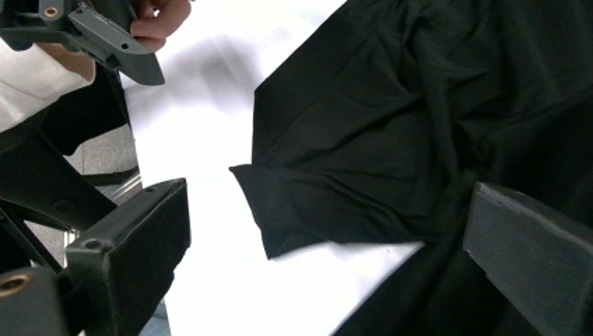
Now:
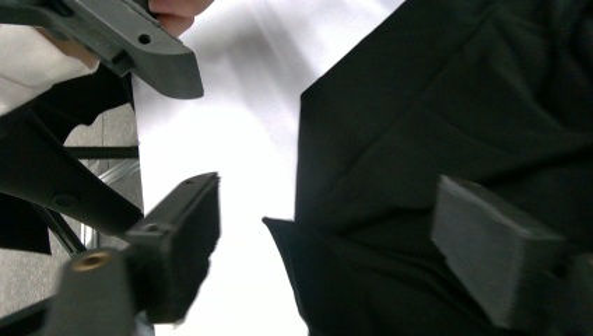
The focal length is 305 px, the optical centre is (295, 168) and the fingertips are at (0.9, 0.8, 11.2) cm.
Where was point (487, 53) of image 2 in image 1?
[371, 54]
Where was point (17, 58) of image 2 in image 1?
[32, 74]
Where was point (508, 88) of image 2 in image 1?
[381, 73]
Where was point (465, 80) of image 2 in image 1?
[358, 71]
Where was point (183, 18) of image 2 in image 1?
[157, 39]
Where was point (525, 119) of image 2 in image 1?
[389, 89]
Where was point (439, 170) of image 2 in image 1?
[339, 124]
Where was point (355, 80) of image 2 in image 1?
[289, 78]
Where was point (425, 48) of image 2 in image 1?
[335, 53]
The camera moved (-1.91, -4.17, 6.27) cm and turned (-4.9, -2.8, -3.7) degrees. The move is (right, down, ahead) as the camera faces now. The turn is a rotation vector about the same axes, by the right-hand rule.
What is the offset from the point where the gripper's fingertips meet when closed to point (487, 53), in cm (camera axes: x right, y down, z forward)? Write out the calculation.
Same point in image 1: (371, 54)
Lens distortion: small
Corrected for the turn = (371, 54) rotated by (4.9, 2.8, 3.7) degrees = (399, 27)
Shift in x = 399 - 487 = -88 px
Pixels from centre = 399 - 295 = 104 px
Depth = (focal length × move right - pixels from centre × move ahead) / shift = (305 × (-1.91) - 104 × 6.27) / (-88) = (-582.55 - 652.08) / (-88) = -1234.63 / (-88) = 14.0 cm
Right of the camera = (x - centre x) × depth / focal length = (487 - 295) × 14.0 / 305 = 8.8 cm
Down from the camera = (y - centre y) × depth / focal length = (53 - 168) × 14.0 / 305 = -5.3 cm
Offset = (right, down, depth) - fingertips = (8.8, -5.3, 14.0) - (0.9, 0.8, 11.2) = (7.9, -6.1, 2.8) cm
Would the fingertips close on that exact spot? no
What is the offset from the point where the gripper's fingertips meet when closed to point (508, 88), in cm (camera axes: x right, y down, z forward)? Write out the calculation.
Same point in image 1: (381, 73)
Lens distortion: small
Corrected for the turn = (381, 73) rotated by (4.9, 2.8, 3.7) degrees = (407, 48)
Shift in x = 407 - 508 = -101 px
Pixels from centre = 407 - 295 = 112 px
Depth = (focal length × move right - pixels from centre × move ahead) / shift = (305 × (-1.91) - 112 × 6.27) / (-101) = (-582.55 - 702.24) / (-101) = -1284.79 / (-101) = 12.7 cm
Right of the camera = (x - centre x) × depth / focal length = (508 - 295) × 12.7 / 305 = 8.9 cm
Down from the camera = (y - centre y) × depth / focal length = (88 - 168) × 12.7 / 305 = -3.3 cm
Offset = (right, down, depth) - fingertips = (8.9, -3.3, 12.7) - (0.9, 0.8, 11.2) = (8.0, -4.1, 1.5) cm
Would the fingertips close on that exact spot? no
